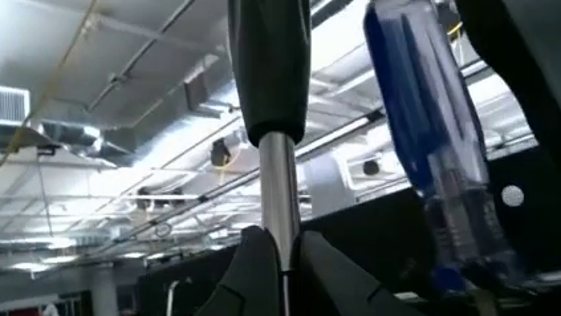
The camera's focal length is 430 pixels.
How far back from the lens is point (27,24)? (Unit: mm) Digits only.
1894
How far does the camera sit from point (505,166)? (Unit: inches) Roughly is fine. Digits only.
5
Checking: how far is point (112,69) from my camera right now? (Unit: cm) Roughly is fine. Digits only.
232
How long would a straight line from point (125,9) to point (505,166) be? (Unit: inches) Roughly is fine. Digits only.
84
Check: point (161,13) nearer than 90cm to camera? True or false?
False
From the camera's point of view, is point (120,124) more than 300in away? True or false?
False
